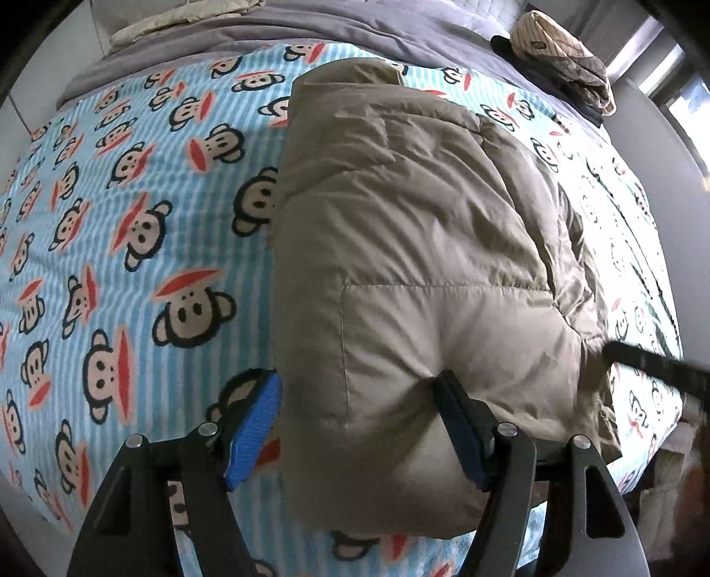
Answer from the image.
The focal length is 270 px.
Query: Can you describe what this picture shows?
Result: Black gripper fingers reach over a puffy taupe garment lying on a bed with a blue striped sheet printed with cartoon monkey faces, with other bedding and cloth in the background.
Query: Report the depth value at the spot at x=412, y=248. [millimeters] Format: JSON
Result: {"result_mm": 123}
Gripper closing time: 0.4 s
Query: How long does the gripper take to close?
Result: The gripper takes 0.4 s to close.
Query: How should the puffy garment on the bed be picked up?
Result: Pinch a fold of the soft fabric gently and lift slowly so it doesn't snag or tear.
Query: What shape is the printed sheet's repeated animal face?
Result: Each face is roughly round, with rounded ears sticking out at the sides.
